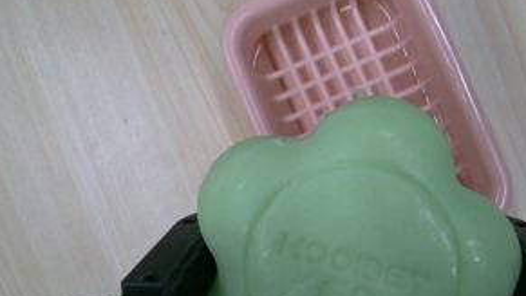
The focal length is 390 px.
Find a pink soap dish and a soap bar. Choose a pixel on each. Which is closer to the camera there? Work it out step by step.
Pink soap dish: at (326, 47), depth: about 16.7 cm
Soap bar: at (367, 255), depth: about 6.7 cm
Compare the depths: 6.7 < 16.7
Answer: soap bar
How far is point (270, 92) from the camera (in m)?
0.160
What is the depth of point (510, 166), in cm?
18.2
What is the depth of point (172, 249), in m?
0.076
